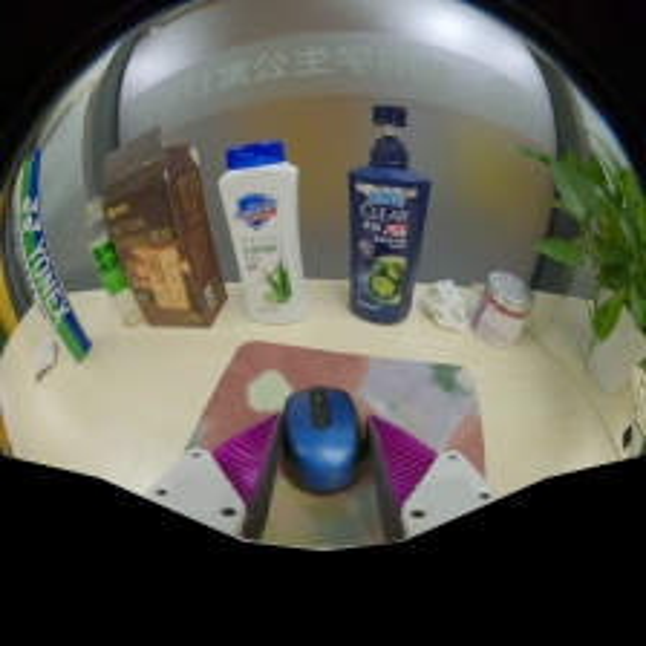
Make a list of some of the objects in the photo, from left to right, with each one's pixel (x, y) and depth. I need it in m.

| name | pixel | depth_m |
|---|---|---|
| brown cardboard box | [154, 203] | 0.191 |
| white body wash bottle | [258, 191] | 0.201 |
| blue computer mouse | [324, 448] | 0.134 |
| dark blue pump bottle | [387, 200] | 0.201 |
| floral mouse pad | [434, 402] | 0.210 |
| crumpled white tissue | [442, 301] | 0.282 |
| small round tin can | [506, 304] | 0.223 |

